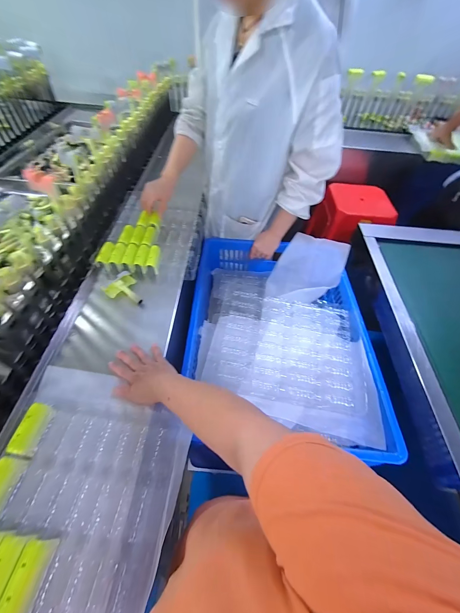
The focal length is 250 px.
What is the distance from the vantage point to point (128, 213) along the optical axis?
806 mm

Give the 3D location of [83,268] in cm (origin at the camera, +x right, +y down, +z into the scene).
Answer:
(-39.4, -10.3, 68.1)

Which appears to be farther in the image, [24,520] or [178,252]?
[178,252]

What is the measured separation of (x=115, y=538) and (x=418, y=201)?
6.316 feet

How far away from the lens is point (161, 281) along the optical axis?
2.293 feet

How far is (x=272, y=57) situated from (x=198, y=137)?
304 millimetres

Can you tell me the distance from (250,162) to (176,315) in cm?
47.5

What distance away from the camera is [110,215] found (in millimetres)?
820

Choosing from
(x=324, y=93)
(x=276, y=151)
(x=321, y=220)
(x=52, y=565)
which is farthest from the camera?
(x=321, y=220)

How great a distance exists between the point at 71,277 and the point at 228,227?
496 millimetres

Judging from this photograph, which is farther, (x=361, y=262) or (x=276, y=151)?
(x=361, y=262)

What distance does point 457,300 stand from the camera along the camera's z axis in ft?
2.742

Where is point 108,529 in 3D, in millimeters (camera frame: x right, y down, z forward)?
(-176, 323, 369)

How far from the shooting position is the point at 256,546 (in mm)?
231

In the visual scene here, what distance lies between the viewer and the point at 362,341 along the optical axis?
0.644m

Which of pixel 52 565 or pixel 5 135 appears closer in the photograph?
pixel 52 565

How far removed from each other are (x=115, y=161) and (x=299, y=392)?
2.787ft

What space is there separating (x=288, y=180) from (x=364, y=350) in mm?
515

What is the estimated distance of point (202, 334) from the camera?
70.1 centimetres

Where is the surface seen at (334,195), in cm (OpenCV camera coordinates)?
(52.3, -55.6, 127.0)

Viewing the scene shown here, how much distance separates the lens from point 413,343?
0.686m

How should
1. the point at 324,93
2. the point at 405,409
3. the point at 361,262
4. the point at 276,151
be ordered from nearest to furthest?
1. the point at 324,93
2. the point at 276,151
3. the point at 405,409
4. the point at 361,262

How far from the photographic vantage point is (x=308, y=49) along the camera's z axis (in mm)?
529
